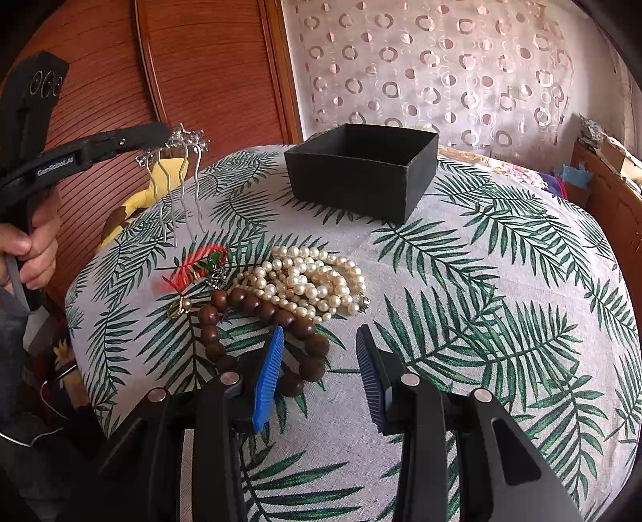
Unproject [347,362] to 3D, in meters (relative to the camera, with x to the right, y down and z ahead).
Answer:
(0.016, 0.051, 0.132)

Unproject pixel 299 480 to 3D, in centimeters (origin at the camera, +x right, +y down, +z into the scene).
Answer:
(-1.0, 10.2, 8.8)

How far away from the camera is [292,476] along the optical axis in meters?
0.090

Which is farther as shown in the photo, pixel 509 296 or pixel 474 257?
pixel 474 257

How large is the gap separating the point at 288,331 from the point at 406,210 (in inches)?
5.40

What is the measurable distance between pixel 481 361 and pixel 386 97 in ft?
7.067

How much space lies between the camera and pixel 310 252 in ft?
0.586

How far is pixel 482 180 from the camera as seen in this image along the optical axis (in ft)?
0.854

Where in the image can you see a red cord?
(192, 266)

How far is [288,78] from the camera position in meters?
1.735

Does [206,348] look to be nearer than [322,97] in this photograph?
Yes

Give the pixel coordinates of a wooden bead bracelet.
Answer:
(257,321)

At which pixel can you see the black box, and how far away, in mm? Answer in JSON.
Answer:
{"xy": [360, 177], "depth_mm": 198}

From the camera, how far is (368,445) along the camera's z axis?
97 mm

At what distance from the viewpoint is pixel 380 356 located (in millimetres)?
90

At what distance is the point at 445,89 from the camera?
1327 millimetres

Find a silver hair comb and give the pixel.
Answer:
(183, 169)

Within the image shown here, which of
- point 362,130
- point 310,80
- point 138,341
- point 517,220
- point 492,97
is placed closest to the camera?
point 138,341

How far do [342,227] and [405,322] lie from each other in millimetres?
108

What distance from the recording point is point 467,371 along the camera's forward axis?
0.113 meters

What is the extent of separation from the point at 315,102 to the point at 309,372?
2421 millimetres

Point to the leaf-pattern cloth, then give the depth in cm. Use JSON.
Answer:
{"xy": [502, 281], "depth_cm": 14.9}
